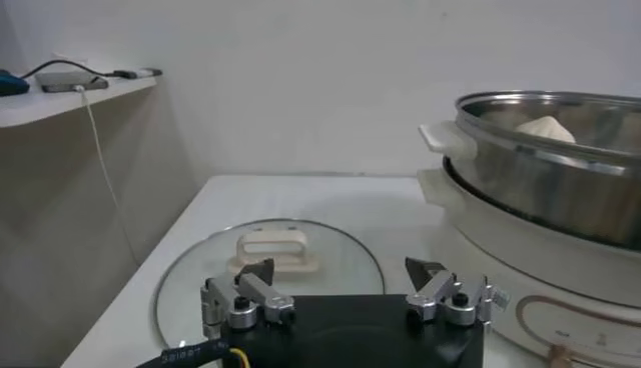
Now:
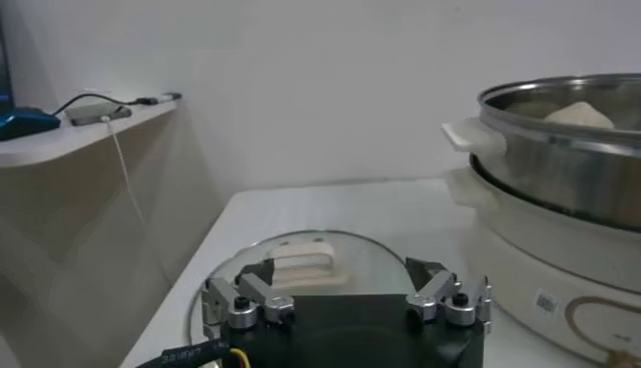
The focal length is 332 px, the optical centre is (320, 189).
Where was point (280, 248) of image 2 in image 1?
[254, 234]
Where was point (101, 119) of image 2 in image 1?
[75, 88]
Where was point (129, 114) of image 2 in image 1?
[106, 86]
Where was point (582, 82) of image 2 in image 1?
[551, 98]
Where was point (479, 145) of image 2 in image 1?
[452, 148]
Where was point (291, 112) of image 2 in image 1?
[274, 99]
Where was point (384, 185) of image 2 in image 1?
[360, 180]
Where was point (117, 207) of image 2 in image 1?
[86, 181]
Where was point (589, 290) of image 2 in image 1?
[538, 289]
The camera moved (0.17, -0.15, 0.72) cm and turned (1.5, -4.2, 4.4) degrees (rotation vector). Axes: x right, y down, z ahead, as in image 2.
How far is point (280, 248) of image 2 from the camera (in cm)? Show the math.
Same point in image 1: (254, 234)
Lens distortion: small
Corrected for the turn = (254, 234) rotated by (-1.5, 4.2, -4.4) degrees = (283, 246)
Shift in x = 283 - 280 = 3 px, too small to triangulate
Estimated depth: about 40.1 cm
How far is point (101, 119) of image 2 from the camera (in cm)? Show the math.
Same point in image 1: (75, 88)
Lens distortion: small
Corrected for the turn = (75, 88) rotated by (-1.5, 4.2, -4.4) degrees = (106, 119)
Shift in x = 106 - 101 = 5 px, too small to triangulate
Estimated depth: about 49.0 cm
